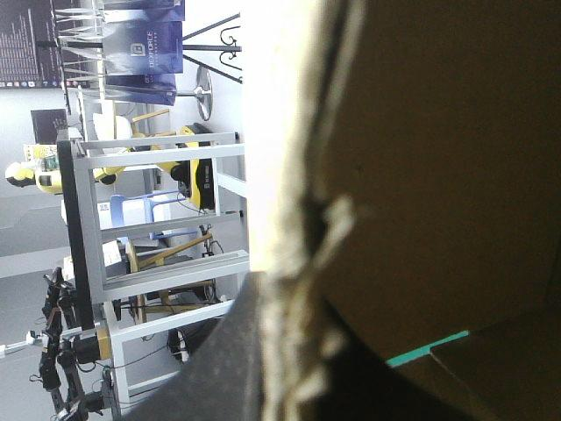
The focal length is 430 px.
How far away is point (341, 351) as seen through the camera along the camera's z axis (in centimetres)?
7.7

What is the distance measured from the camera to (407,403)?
6.0cm

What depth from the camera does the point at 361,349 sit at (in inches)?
3.07

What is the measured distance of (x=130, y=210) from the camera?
3.37 meters

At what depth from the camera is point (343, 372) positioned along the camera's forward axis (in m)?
0.07

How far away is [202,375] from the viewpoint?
0.07 meters

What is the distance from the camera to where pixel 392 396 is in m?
0.06
